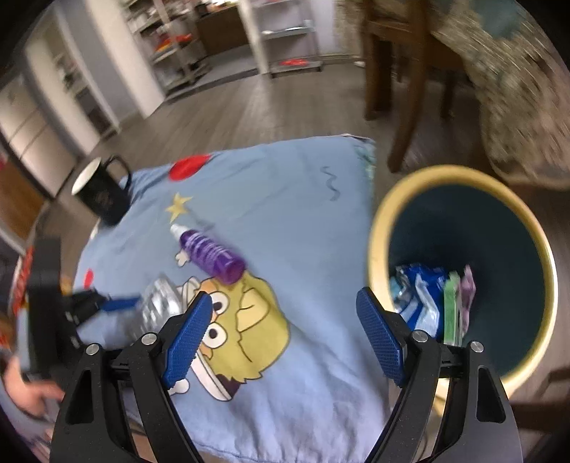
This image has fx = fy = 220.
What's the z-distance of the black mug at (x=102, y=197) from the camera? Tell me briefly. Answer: The camera is separated from the black mug at (x=102, y=197) by 28.5 cm.
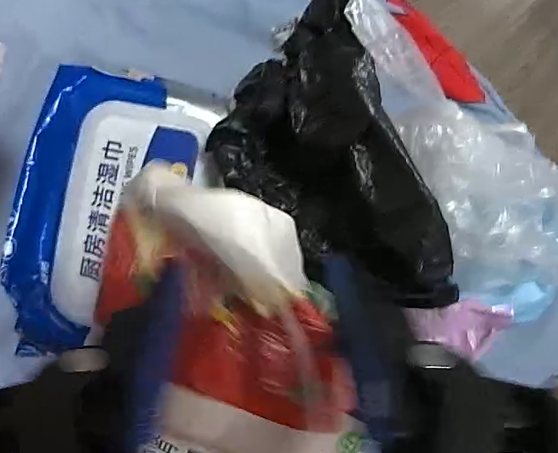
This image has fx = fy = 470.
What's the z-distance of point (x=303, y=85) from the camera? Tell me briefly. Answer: The camera is separated from point (x=303, y=85) by 14.8 cm.
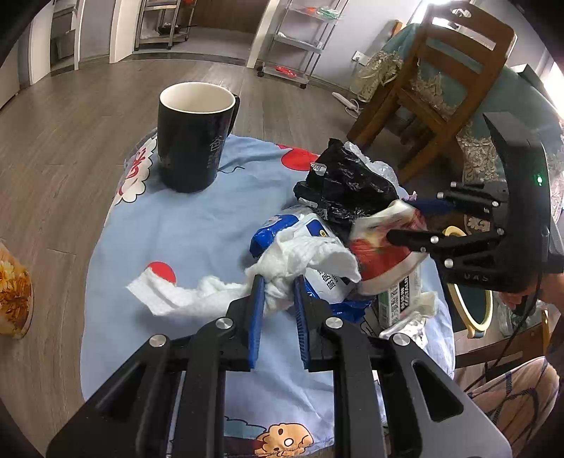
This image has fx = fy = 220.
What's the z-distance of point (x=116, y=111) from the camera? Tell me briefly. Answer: The camera is separated from point (x=116, y=111) by 61.1 cm.
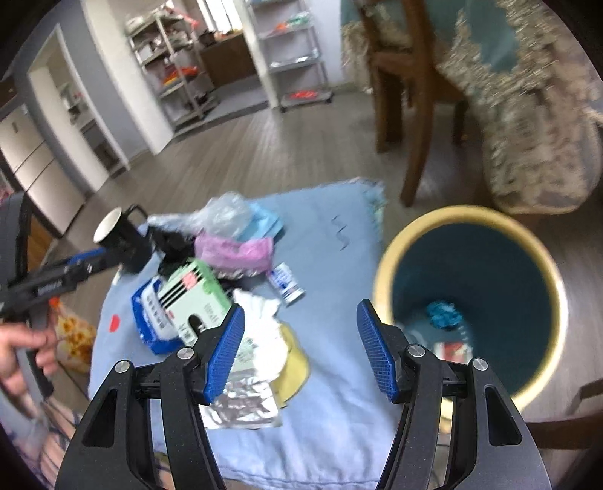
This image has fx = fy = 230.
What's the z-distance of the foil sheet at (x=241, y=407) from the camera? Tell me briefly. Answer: The camera is separated from the foil sheet at (x=241, y=407) by 19.1 cm.
